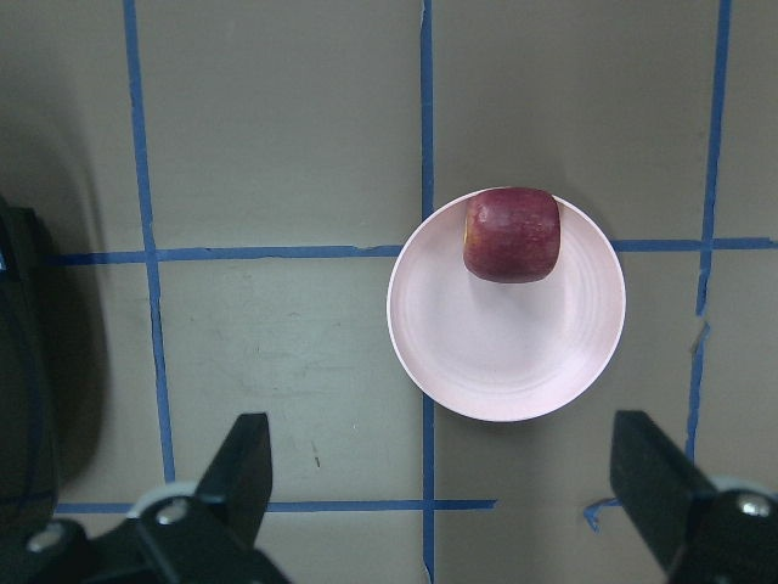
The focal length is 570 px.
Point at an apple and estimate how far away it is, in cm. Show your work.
Pixel: (511, 235)
Edge pixels: (463, 233), (559, 237)
Apparent size = sqrt((559 - 463)^2 + (237 - 233)^2) = 96 px
Physical size: about 7.0 cm
Depth = focal length * physical size / apparent size = 570 * 7.0 / 96 = 41.6 cm
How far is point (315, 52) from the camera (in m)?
0.466
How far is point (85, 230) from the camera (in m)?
0.489
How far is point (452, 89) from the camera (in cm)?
47.1
